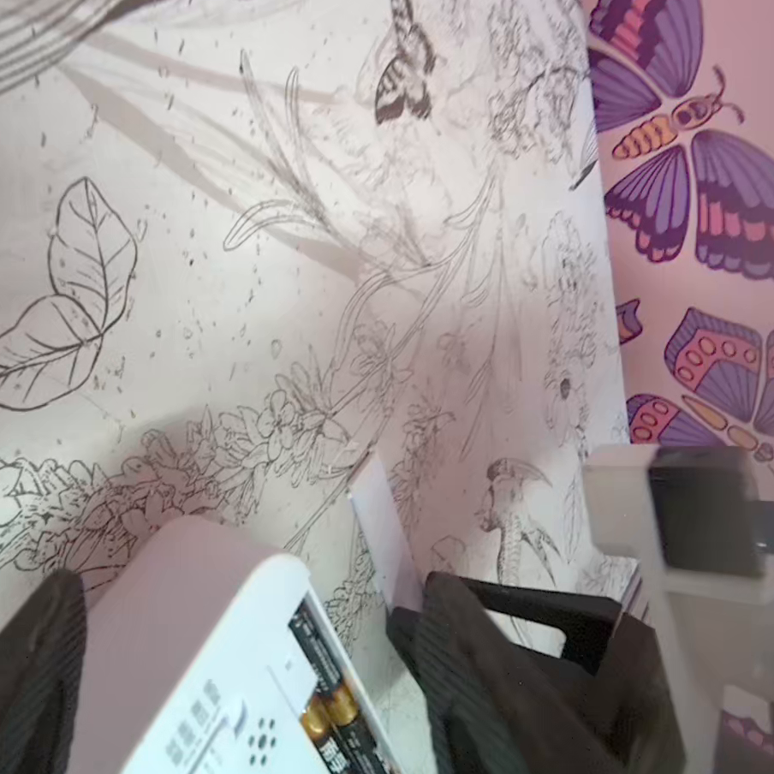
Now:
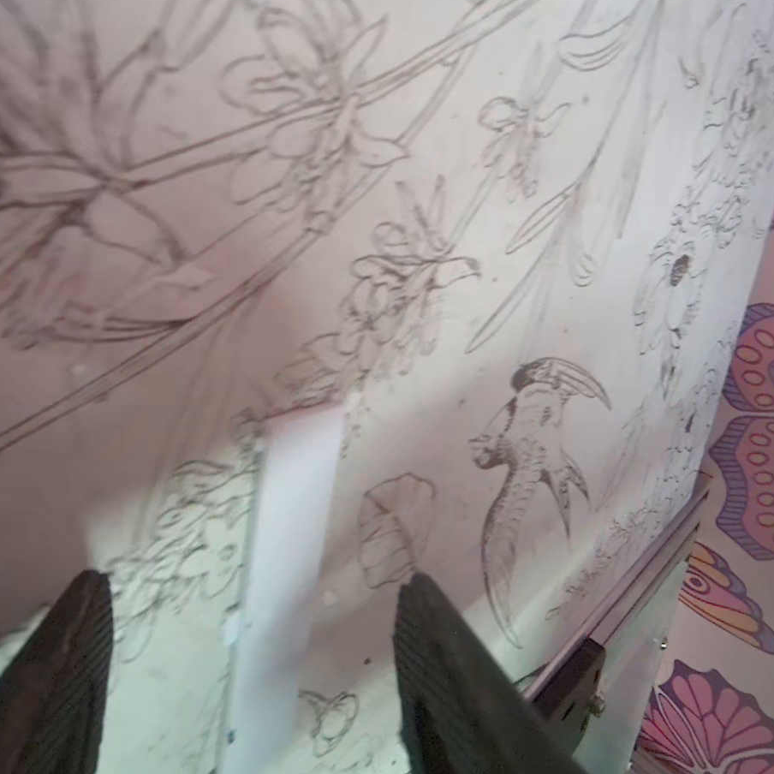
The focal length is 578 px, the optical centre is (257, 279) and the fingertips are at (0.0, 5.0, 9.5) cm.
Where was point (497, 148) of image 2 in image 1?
[447, 356]
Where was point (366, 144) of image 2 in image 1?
[397, 373]
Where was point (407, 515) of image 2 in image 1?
[454, 561]
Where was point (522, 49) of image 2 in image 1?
[446, 310]
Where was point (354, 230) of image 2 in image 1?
[400, 411]
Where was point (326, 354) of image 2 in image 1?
[401, 472]
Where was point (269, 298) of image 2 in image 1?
[377, 449]
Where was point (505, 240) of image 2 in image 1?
[462, 398]
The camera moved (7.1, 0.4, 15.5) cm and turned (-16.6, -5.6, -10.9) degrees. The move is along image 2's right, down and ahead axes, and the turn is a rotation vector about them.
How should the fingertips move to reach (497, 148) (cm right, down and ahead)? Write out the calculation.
Match in image 1: (447, 356)
Lens distortion: small, but non-square pixels can throw off triangulation
Estimated depth ≈ 15.3 cm
Right of the camera ≈ 6.4 cm
Down from the camera ≈ -3.3 cm
From the fingertips = (right, down, depth) - fingertips = (6.4, -3.3, 15.3) - (0.0, 5.0, 9.5) = (6.4, -8.3, 5.8) cm
If I closed now, would that point be between the fingertips? no
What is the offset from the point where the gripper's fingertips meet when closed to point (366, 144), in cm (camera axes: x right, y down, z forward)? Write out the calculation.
Match in image 1: (397, 373)
Lens distortion: small, but non-square pixels can throw off triangulation
Estimated depth ≈ 12.1 cm
Right of the camera = (x - centre x) × depth / focal length = (366 - 257) × 12.1 / 578 = 2.3 cm
Down from the camera = (y - centre y) × depth / focal length = (144 - 279) × 12.1 / 578 = -2.8 cm
From the fingertips = (right, down, depth) - fingertips = (2.3, -2.8, 12.1) - (0.0, 5.0, 9.5) = (2.3, -7.8, 2.6) cm
If I closed now, would that point be between the fingertips? no
